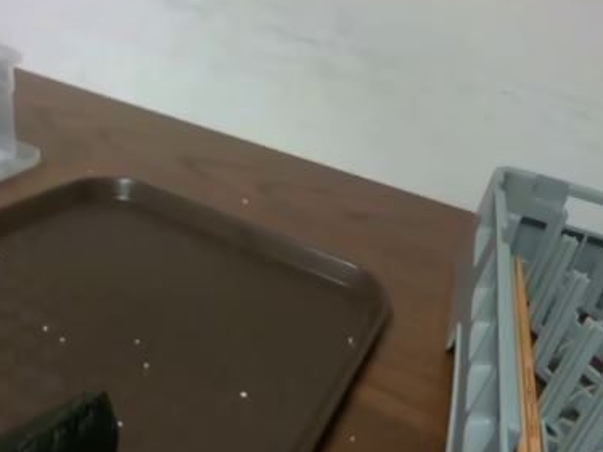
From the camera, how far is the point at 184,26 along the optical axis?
2.120ft

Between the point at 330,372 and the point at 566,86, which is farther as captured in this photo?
the point at 566,86

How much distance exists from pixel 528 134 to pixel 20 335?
492mm

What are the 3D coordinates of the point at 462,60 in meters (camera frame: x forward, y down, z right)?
(0.540, -0.176, 0.171)

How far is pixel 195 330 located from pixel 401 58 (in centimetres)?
37.2

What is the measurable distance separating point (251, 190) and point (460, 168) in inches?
9.33

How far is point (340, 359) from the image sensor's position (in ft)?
1.159

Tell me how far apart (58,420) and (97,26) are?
2.305 feet

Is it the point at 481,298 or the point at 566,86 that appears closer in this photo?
the point at 481,298

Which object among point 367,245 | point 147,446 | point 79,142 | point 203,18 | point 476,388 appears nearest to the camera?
point 476,388

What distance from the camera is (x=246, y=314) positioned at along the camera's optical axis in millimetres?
380

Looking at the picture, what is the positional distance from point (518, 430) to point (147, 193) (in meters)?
0.388

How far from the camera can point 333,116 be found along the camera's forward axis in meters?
0.619

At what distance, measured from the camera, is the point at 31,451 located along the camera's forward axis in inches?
3.03

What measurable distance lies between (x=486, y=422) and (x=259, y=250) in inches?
10.39

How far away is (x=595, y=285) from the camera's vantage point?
425 millimetres

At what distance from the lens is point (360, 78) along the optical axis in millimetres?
589

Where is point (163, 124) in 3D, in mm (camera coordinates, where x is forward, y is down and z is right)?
(676, -126, -169)

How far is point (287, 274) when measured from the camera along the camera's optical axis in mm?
431

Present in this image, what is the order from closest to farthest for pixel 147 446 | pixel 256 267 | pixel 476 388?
pixel 476 388
pixel 147 446
pixel 256 267

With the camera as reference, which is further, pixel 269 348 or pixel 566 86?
pixel 566 86

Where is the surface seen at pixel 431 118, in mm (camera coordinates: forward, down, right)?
(575, -121, 147)

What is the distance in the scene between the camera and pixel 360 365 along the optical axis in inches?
13.90
